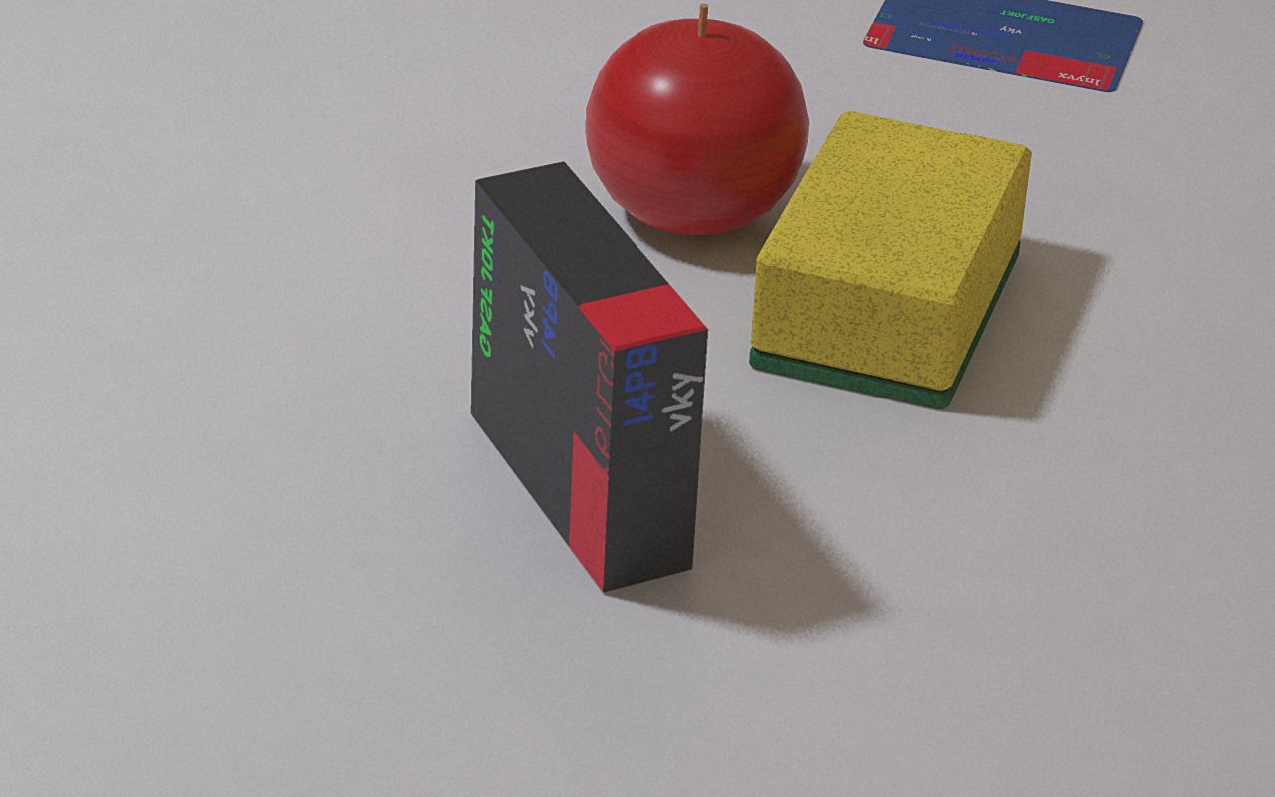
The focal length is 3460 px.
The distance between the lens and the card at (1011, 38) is 116 cm.
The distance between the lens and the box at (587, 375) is 88 cm.
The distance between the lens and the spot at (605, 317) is 87 cm.
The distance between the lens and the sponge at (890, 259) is 97 cm.
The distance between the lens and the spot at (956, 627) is 90 cm.
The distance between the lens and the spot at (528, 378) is 92 cm.
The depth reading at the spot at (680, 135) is 101 cm.
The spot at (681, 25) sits 103 cm from the camera.
